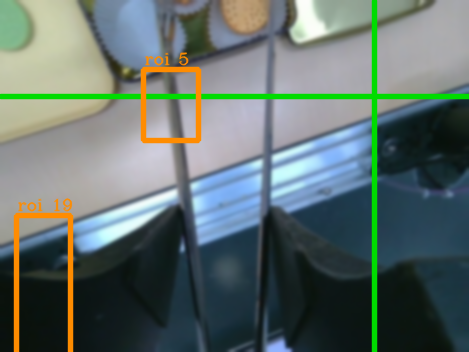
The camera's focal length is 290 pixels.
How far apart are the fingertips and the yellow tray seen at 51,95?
240 mm.

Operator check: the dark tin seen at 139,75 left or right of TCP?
Left.

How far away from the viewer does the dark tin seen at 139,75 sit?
257 mm.

